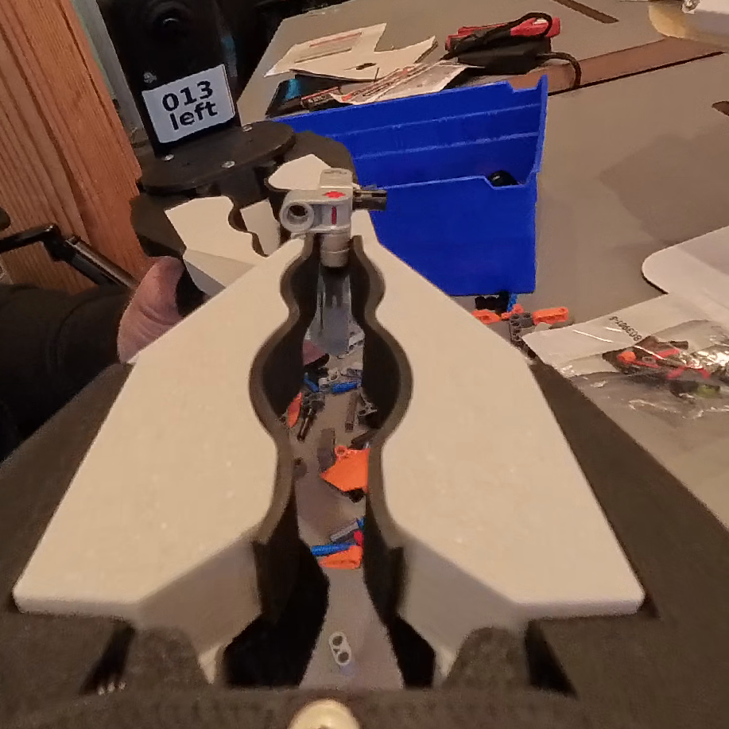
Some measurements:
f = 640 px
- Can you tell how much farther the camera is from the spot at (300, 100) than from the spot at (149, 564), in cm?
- 81.1 centimetres.
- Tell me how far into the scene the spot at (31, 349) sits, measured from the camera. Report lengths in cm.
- 39.4 centimetres.
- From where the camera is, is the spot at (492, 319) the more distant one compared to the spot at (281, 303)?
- Yes.
